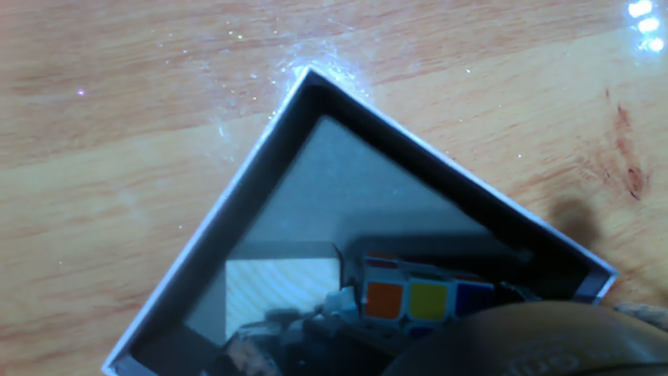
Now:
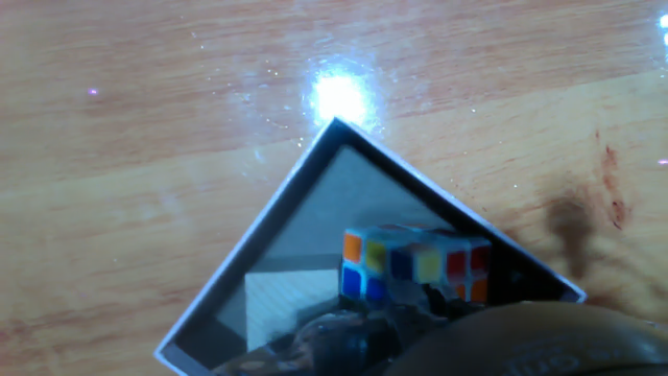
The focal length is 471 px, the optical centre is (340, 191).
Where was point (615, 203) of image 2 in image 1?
[631, 169]
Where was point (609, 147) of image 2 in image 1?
[620, 107]
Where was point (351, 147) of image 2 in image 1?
[332, 118]
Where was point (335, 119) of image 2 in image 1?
[310, 71]
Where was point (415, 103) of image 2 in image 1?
[402, 65]
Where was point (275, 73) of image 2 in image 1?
[238, 36]
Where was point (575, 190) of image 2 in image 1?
[587, 157]
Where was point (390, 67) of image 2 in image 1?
[371, 24]
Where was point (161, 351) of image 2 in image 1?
[110, 365]
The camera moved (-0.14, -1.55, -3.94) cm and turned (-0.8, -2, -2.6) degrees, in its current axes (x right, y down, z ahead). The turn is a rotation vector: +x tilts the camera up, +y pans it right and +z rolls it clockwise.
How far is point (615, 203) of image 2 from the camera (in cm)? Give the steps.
Same point in image 1: (631, 169)
Lens distortion: small
Without the rotation = (631, 169) rotated by (0.8, 2, 2.6) degrees = (655, 176)
Disparity in x = 655 - 615 = 40 px
Pixels from centre = 655 - 340 = 315 px
Depth = (focal length * move right - pixels from centre * move ahead) / disparity = (471 * (-0.14) - 315 * (-3.94)) / 40 = (-65.94 - (-1241.1)) / 40 = 1175.16 / 40 = 29.4 cm
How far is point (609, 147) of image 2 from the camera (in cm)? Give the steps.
Same point in image 1: (620, 107)
Lens distortion: small
Without the rotation = (620, 107) rotated by (0.8, 2, 2.6) degrees = (647, 112)
Disparity in x = 647 - 609 = 38 px
Pixels from centre = 647 - 340 = 307 px
Depth = (focal length * move right - pixels from centre * move ahead) / disparity = (471 * (-0.14) - 307 * (-3.94)) / 38 = (-65.94 - (-1209.58)) / 38 = 1143.64 / 38 = 30.1 cm
